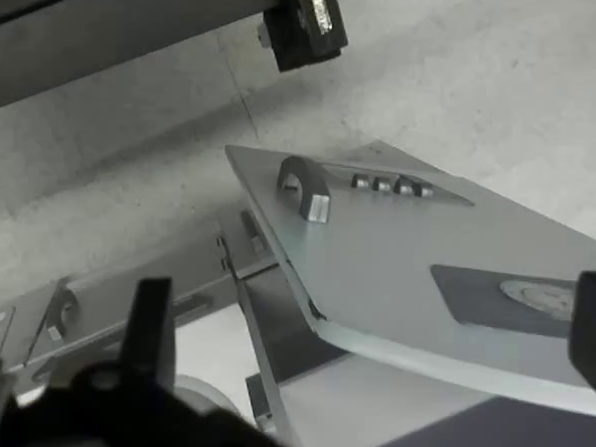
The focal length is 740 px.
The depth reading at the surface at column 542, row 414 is 0.397 meters.
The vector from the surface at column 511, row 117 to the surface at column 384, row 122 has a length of 0.202 meters.
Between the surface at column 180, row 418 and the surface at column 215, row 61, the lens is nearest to the surface at column 180, row 418.
